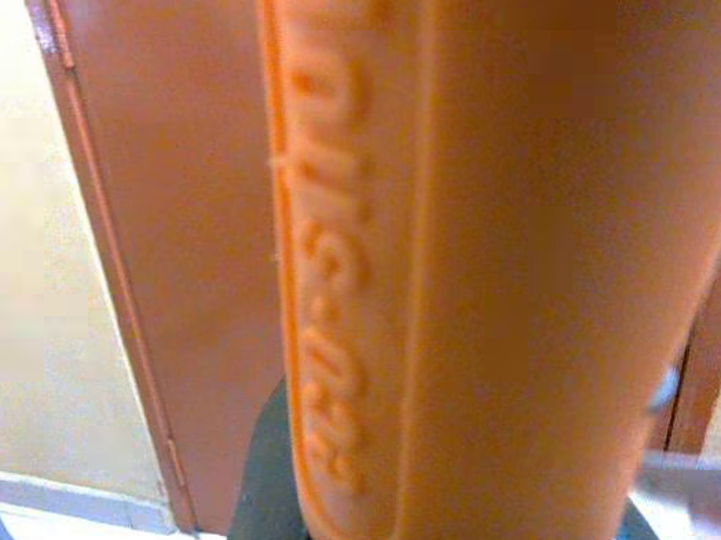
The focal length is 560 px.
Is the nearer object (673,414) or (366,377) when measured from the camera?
(366,377)

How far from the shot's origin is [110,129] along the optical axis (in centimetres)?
77.1

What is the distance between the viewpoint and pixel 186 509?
1.107 meters

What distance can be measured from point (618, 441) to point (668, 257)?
0.021 metres

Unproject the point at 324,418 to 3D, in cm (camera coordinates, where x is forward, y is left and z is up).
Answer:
(6.6, 0.4, -1.7)

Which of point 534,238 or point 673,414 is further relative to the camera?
point 673,414

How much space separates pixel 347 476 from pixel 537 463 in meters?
0.021

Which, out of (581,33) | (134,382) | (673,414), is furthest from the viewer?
(134,382)

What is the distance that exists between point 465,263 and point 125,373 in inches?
41.42

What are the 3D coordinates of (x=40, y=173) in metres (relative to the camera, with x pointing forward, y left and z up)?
(0.856, 0.486, 0.146)

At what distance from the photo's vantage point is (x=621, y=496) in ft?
0.212

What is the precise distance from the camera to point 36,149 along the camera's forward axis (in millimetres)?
838

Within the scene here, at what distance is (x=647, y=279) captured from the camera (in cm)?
5.1

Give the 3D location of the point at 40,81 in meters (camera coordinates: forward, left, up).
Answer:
(0.790, 0.449, 0.265)

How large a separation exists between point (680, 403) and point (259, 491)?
790 millimetres

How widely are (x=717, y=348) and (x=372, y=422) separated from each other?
754mm

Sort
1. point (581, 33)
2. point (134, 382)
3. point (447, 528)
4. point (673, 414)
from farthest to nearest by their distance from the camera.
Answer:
point (134, 382) > point (673, 414) > point (447, 528) > point (581, 33)

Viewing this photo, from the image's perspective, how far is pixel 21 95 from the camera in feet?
2.644

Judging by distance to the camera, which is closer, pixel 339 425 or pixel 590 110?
pixel 590 110

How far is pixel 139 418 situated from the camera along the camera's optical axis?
1.047 m

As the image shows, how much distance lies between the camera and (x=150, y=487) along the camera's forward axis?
112.9 cm

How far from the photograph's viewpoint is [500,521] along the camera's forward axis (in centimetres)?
6.2
